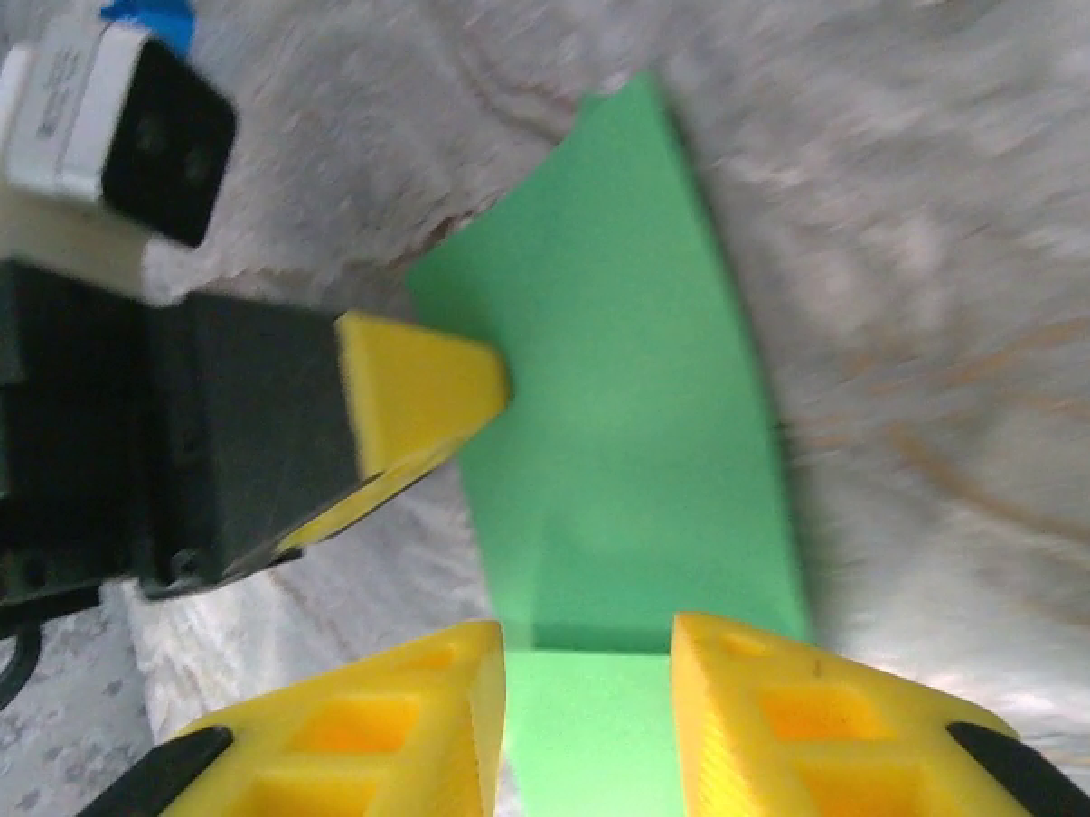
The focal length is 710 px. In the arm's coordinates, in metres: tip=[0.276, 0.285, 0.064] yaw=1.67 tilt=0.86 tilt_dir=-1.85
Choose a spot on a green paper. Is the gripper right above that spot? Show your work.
Green paper: at (624, 483)
Spot straight below the gripper: (778, 555)
Gap right in the image ≈ -0.036 m
Gap up in the image ≈ 0.007 m
Image right, in the arm's axes = (cos(yaw), sin(yaw)) = (cos(1.67), sin(1.67)) = (-0.099, 0.995)
Image up, in the arm's axes = (-sin(yaw), cos(yaw)) = (-0.995, -0.099)
Move = gap right * image right + gap up * image up = -0.036 * (-0.099, 0.995) + 0.007 * (-0.995, -0.099) = (-0.003, -0.037) m
Target = tip + move = (0.276, 0.285) + (-0.003, -0.037) = (0.273, 0.248) m
Length of the move = sqrt((-0.003)^2 + (-0.037)^2) = 0.037 m
Lined up (within 0.02 m)? 0.037 >= 0.02, so no
